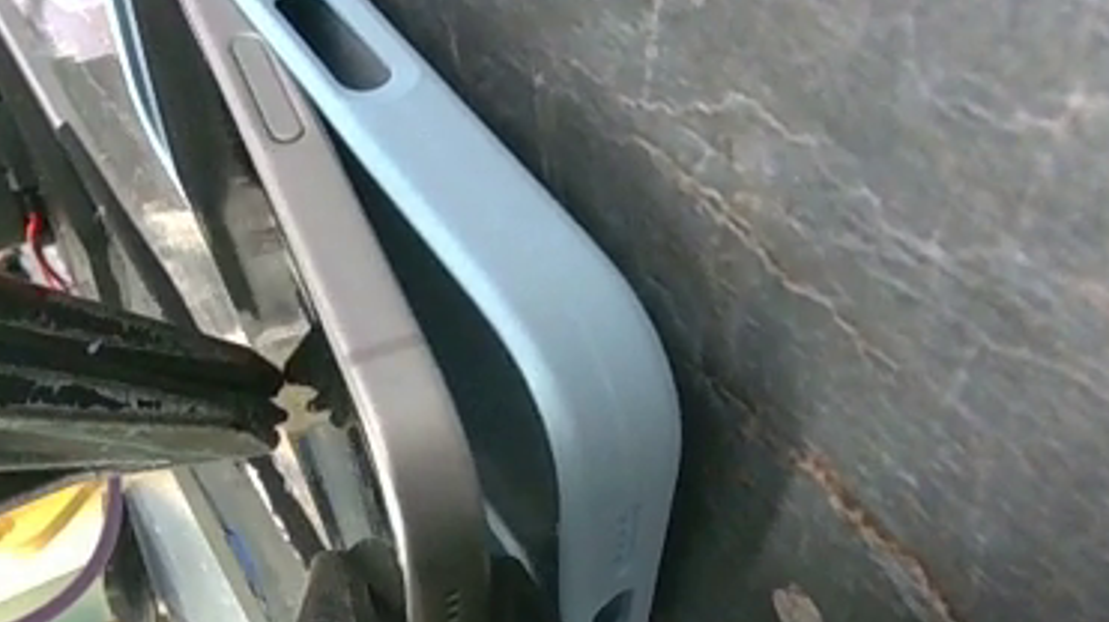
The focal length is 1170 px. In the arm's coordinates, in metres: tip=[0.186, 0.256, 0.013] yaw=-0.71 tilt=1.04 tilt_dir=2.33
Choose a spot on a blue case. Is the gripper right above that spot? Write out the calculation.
Blue case: pixel (557, 303)
Where the gripper would land: (526, 543)
Gap right in the image ≈ 0.019 m
Gap up in the image ≈ 0.059 m
Image right, in the arm's axes = (cos(yaw), sin(yaw)) = (cos(-0.71), sin(-0.71)) = (0.758, -0.652)
Image up, in the arm's axes = (-sin(yaw), cos(yaw)) = (0.652, 0.758)
Move = gap right × image right + gap up × image up = 0.019 × (0.758, -0.652) + 0.059 × (0.652, 0.758) = (0.053, 0.032) m
Target = tip + move = (0.186, 0.256) + (0.053, 0.032) = (0.239, 0.288) m
Distance to move = √(0.053² + 0.032²) = 0.062 m
Lined up (within 0.02 m)? 0.062 ≥ 0.02, so no
